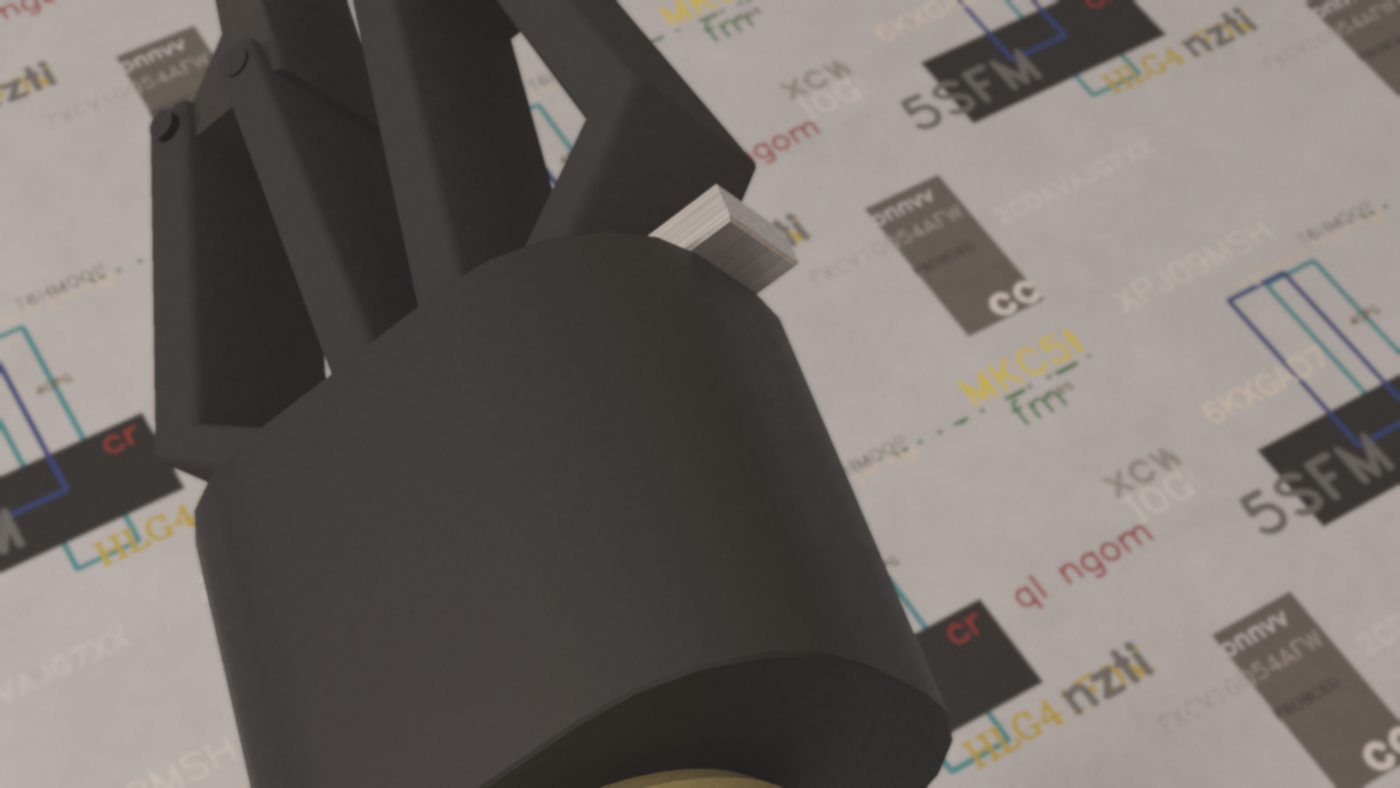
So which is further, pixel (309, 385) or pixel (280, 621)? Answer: Pixel (309, 385) is the more distant one.
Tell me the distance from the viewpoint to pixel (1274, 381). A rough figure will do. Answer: It's about 54 in away.
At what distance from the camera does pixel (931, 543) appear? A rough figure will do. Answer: The depth is 52 in.
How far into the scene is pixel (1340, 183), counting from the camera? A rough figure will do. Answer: Roughly 58 in from the viewpoint.
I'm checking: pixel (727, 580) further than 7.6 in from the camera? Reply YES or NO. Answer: YES.
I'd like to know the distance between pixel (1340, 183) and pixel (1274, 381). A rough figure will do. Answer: Estimated: 6 in.
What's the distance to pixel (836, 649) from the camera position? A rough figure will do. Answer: The depth is 10 in.
